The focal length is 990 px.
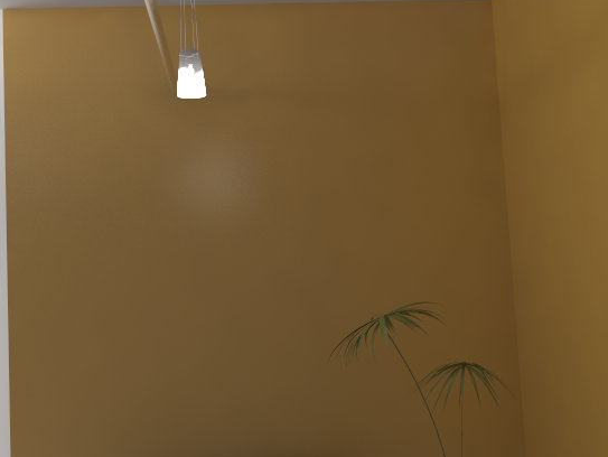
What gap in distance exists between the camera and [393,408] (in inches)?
315

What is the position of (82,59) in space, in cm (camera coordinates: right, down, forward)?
(-179, -136, 808)

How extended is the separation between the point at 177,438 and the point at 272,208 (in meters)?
1.95

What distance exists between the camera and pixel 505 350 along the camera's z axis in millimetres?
8101

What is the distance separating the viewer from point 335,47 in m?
8.23

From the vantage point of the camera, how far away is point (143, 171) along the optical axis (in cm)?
804

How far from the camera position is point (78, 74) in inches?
318

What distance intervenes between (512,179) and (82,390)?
12.4 feet

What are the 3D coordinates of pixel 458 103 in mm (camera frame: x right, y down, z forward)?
(1298, -1049, 8255)

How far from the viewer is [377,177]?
8.15 meters

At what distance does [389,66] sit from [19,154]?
3069 mm

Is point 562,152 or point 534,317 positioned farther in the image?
point 534,317

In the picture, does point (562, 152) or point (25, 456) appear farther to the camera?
point (25, 456)

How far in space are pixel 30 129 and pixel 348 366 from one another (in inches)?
125

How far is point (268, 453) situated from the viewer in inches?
311

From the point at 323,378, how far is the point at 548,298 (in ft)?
6.32

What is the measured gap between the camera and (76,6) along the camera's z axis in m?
8.09

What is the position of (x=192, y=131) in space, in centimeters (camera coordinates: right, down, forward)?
(-90, -79, 809)

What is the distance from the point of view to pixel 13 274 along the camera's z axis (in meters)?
7.90

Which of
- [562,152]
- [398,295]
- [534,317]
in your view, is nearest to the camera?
[562,152]

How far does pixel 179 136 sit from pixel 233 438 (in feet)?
8.02

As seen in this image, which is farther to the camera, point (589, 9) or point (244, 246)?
point (244, 246)

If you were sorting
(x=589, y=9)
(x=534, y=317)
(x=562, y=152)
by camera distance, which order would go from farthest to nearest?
(x=534, y=317), (x=562, y=152), (x=589, y=9)
